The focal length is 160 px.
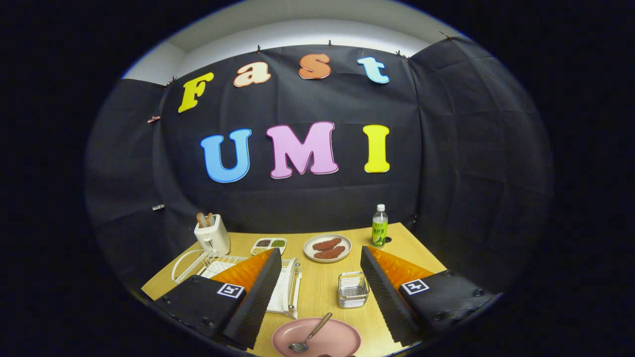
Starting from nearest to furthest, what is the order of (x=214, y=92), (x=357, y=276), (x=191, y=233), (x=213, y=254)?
(x=357, y=276) → (x=213, y=254) → (x=214, y=92) → (x=191, y=233)

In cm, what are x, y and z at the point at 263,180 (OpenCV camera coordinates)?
(-30.0, -2.8, 80.8)

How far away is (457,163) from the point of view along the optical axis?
24.90 inches

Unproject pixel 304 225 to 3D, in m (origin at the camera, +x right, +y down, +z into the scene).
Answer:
(-0.095, 0.260, 0.873)

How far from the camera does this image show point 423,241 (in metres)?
0.880

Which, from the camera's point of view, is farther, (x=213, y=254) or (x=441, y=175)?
(x=441, y=175)

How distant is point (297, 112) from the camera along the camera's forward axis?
0.760m

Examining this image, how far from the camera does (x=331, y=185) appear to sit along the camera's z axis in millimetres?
848

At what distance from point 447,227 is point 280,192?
0.985 m

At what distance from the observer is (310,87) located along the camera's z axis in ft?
2.406

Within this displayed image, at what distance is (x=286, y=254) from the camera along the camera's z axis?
1.991 feet

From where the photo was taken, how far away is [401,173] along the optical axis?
0.888 m

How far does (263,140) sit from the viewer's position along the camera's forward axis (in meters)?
0.769

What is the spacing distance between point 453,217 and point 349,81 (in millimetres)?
1073

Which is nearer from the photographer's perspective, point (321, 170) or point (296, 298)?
point (296, 298)

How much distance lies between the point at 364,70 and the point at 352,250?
1128 millimetres

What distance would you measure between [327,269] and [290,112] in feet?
2.731

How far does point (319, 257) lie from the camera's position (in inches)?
22.08

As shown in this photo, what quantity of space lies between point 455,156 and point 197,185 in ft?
4.880

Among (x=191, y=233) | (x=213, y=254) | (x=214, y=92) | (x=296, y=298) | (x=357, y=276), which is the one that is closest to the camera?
(x=296, y=298)

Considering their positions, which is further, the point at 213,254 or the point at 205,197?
the point at 205,197

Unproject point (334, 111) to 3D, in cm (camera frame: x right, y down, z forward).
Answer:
(6.7, -44.4, 77.7)

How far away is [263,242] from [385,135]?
905 millimetres
